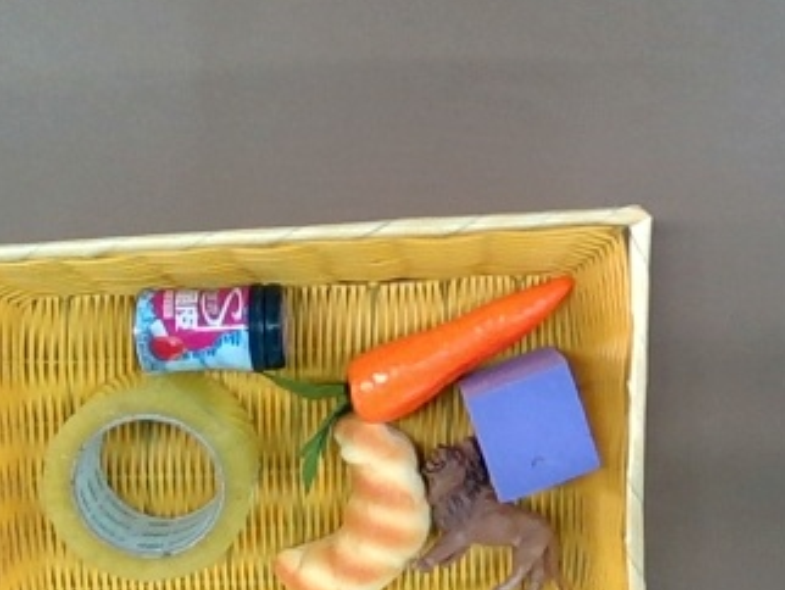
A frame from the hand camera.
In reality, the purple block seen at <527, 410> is 6.0 cm wide.
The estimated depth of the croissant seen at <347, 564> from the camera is 54.3 cm.
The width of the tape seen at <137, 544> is 11.4 cm.
